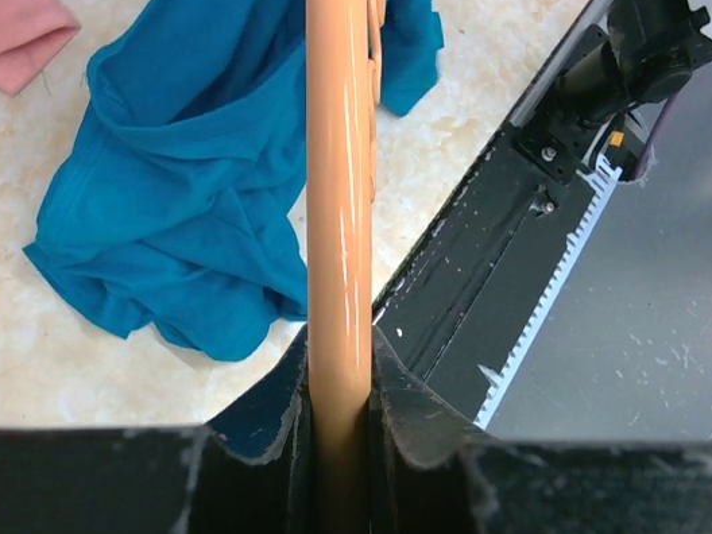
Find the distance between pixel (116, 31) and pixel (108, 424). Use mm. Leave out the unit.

287

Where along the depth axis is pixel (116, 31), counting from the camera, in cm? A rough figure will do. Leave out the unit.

39

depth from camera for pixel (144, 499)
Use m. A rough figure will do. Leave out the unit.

0.03

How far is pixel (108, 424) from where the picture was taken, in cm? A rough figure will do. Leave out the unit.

34

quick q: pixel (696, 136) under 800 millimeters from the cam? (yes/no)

yes

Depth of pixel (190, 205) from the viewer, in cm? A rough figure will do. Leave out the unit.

31

